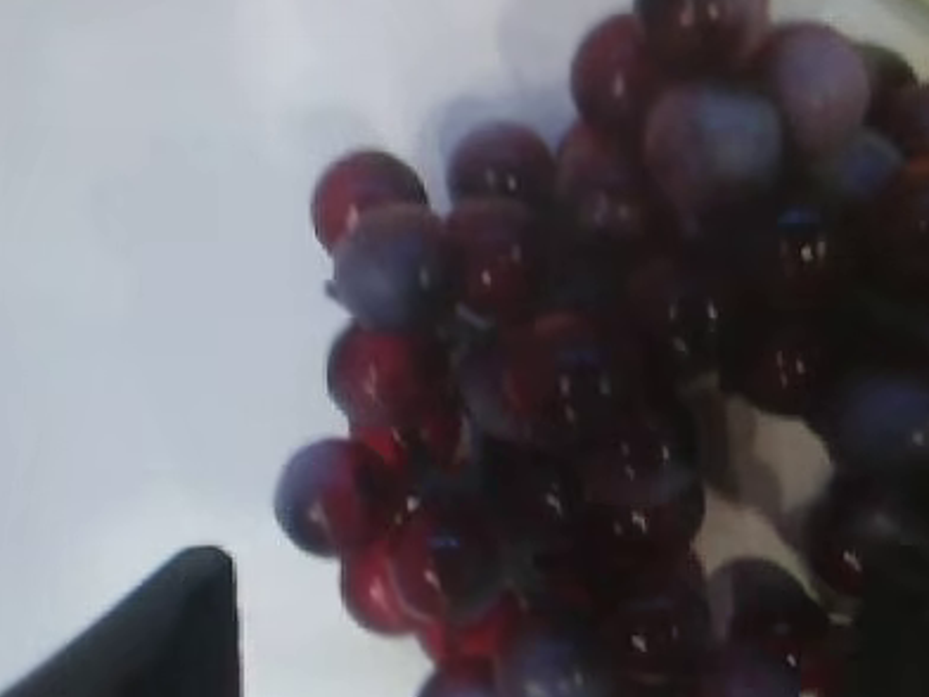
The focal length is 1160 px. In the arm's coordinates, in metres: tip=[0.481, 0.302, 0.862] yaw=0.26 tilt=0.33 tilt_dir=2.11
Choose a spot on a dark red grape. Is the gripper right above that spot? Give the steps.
Dark red grape: at (664, 449)
Where the gripper would land: (573, 511)
Offset right in the image ≈ 0.012 m
Offset up in the image ≈ 0.011 m
Image right, in the arm's axes = (cos(yaw), sin(yaw)) = (cos(0.26), sin(0.26)) = (0.966, 0.257)
Image up, in the arm's axes = (-sin(yaw), cos(yaw)) = (-0.257, 0.966)
Move = offset right × image right + offset up × image up = 0.012 × (0.966, 0.257) + 0.011 × (-0.257, 0.966) = (0.009, 0.014) m
Goal = tip + move = (0.481, 0.302) + (0.009, 0.014) = (0.490, 0.316) m
Length of the move = √(0.009² + 0.014²) = 0.017 m
Lined up (within 0.02 m)? 0.017 < 0.02, so yes
